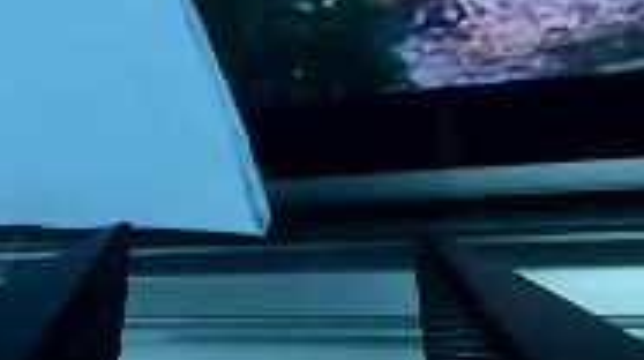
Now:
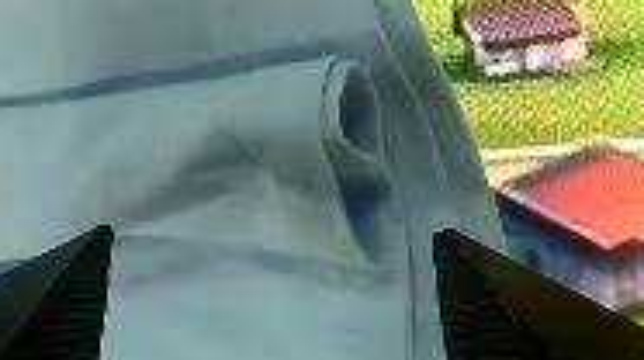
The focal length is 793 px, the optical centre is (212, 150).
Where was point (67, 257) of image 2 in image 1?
on the gripper
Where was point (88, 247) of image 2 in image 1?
on the gripper
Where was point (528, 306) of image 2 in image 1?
on the gripper
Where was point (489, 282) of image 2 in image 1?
on the gripper
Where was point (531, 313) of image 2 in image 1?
on the gripper
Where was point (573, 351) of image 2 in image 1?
on the gripper
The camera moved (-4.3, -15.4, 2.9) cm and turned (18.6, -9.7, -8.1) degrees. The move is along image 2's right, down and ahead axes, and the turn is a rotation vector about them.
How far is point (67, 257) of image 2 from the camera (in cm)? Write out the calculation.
Same point in image 1: it moves with the camera, so can't triangulate
Estimated depth ≈ 15.2 cm
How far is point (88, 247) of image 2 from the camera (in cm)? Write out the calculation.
Same point in image 1: it moves with the camera, so can't triangulate
Estimated depth ≈ 16.2 cm
